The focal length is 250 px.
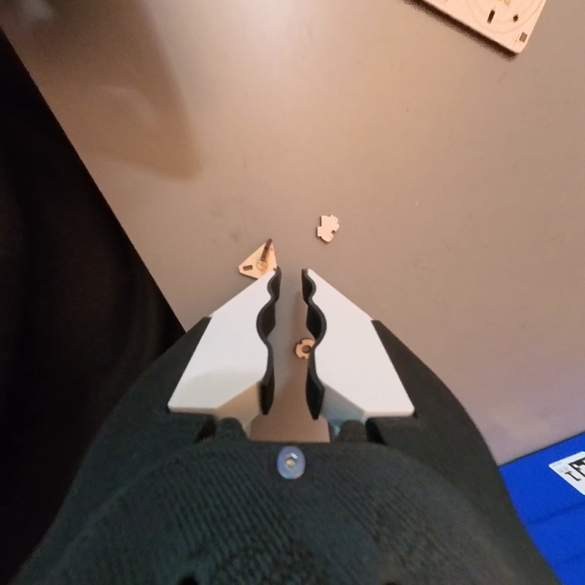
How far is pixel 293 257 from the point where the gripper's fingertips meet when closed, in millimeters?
25

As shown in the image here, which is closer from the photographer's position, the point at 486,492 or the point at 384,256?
the point at 486,492

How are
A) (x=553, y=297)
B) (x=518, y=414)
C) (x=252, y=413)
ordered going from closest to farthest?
(x=252, y=413)
(x=553, y=297)
(x=518, y=414)

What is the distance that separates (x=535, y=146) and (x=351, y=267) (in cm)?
15.3

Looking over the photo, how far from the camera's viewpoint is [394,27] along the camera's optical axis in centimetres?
14.2

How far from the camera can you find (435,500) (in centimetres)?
4.5

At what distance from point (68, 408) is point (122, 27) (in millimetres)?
207

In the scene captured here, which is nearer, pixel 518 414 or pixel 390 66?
pixel 390 66

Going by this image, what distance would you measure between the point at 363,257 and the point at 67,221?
0.19 m

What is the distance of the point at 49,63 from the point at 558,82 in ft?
1.00

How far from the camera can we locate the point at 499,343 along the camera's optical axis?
0.722ft

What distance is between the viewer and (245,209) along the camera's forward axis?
161mm

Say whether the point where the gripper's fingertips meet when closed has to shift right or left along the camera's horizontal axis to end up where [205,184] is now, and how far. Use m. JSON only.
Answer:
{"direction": "left", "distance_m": 0.054}

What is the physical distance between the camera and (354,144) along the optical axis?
158mm

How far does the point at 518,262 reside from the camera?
0.652ft

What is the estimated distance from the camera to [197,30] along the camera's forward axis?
0.432ft

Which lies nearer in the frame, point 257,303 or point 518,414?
point 257,303

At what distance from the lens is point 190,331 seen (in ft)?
0.29

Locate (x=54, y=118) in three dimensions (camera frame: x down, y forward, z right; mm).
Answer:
(-99, 140, -136)

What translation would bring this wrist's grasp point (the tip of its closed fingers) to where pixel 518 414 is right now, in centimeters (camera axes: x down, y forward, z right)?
(13.8, 9.7, 23.0)

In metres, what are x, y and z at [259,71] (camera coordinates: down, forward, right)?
(-0.127, 0.140, -0.019)

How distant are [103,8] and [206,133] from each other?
7.0cm

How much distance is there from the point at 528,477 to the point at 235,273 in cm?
35.3

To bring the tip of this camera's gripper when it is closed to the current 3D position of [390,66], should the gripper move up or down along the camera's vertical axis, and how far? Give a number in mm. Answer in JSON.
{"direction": "up", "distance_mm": 122}

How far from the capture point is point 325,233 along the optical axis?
170 millimetres

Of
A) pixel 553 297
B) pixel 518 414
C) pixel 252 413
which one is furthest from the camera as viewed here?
pixel 518 414

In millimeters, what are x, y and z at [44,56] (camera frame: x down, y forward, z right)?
(-122, 127, -128)
